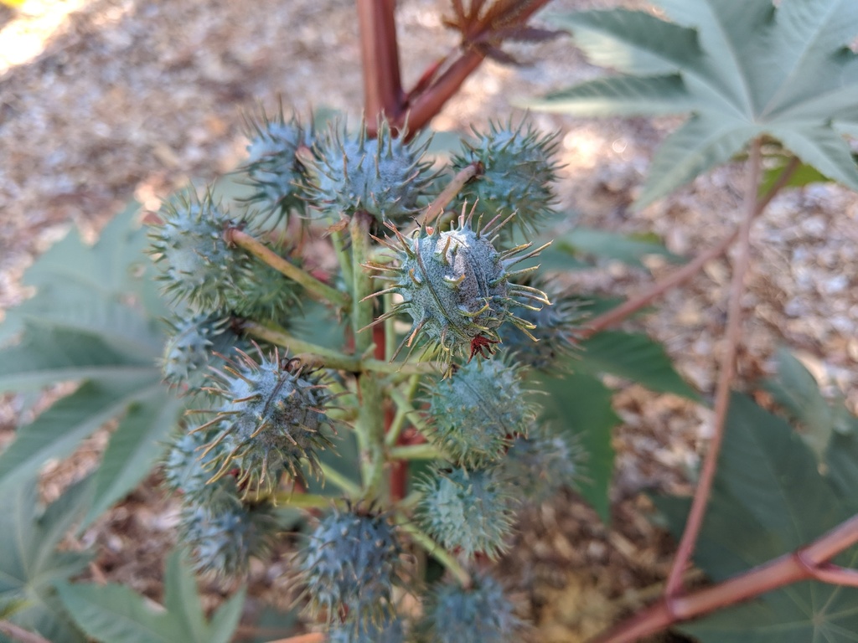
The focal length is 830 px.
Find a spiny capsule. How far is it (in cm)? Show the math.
Pixel: (458, 286)
Edge pixels: (367, 265), (549, 301)
Size in pixels = √((549 - 367)² + (301 - 265)²) = 186 px
Actual size ≈ 2.7 cm
Depth = focal length · actual size / size in pixels = 830 · 2.7 / 186 = 12.0 cm
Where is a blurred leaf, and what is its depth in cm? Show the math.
Pixel: (586, 428)
Edge pixels: (569, 375), (610, 519)
Size in pixels = √((610 - 569)² + (519 - 375)²) = 150 px
Actual size ≈ 4.3 cm
Depth = focal length · actual size / size in pixels = 830 · 4.3 / 150 = 23.8 cm
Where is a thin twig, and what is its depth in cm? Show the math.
Pixel: (722, 379)
Edge pixels: (681, 588), (757, 139)
Size in pixels = √((757 - 681)² + (588 - 139)²) = 455 px
Actual size ≈ 11.5 cm
Depth = focal length · actual size / size in pixels = 830 · 11.5 / 455 = 21.0 cm
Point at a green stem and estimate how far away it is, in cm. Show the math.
Pixel: (366, 379)
Edge pixels: (359, 212), (371, 500)
Size in pixels = √((371 - 359)² + (500 - 212)²) = 288 px
Actual size ≈ 5.5 cm
Depth = focal length · actual size / size in pixels = 830 · 5.5 / 288 = 15.9 cm
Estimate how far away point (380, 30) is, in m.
0.179
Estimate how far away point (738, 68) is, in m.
0.224
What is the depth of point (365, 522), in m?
0.155
